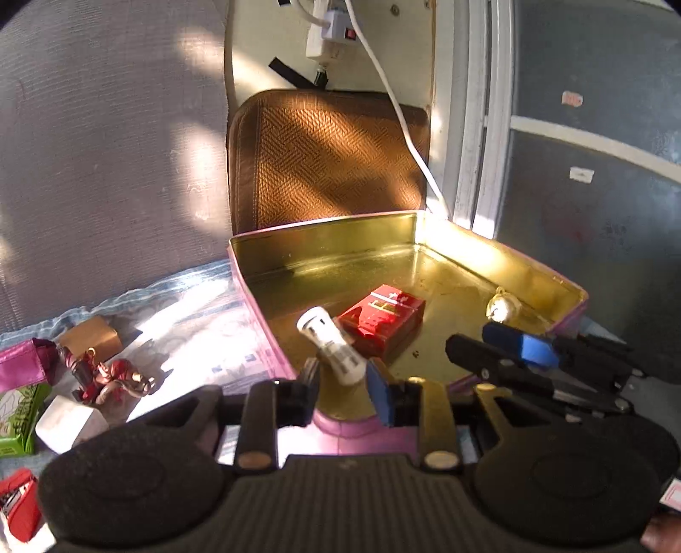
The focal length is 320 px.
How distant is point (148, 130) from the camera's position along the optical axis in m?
0.274

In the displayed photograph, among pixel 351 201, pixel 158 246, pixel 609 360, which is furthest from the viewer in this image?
pixel 351 201

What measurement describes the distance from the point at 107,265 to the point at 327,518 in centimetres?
40.2

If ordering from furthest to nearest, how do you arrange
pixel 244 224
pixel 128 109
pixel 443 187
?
pixel 443 187 → pixel 244 224 → pixel 128 109

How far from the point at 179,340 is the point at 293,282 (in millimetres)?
166

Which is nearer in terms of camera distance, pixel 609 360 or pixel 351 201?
pixel 609 360

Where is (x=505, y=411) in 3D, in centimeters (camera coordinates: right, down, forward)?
(4.8, 3.6, 8.3)

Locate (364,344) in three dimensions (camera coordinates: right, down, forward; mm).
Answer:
(15, 47, 283)

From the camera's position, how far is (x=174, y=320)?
12.72 inches

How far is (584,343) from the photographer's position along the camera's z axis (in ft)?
0.492

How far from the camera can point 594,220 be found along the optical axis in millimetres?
353

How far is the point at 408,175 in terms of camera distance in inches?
20.27

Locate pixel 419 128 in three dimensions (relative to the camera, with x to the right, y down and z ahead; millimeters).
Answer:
(124, -282, 484)

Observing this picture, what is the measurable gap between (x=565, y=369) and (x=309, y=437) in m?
0.149

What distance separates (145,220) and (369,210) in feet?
1.125

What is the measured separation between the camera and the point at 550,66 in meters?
0.316

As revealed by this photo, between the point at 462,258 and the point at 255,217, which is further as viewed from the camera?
the point at 462,258

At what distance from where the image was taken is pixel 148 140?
0.918ft

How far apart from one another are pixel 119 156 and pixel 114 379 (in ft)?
0.801

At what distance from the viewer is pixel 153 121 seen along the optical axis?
10.74 inches

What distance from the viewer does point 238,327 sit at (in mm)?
321

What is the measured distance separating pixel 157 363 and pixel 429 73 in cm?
61.9

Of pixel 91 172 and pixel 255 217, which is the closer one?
pixel 91 172
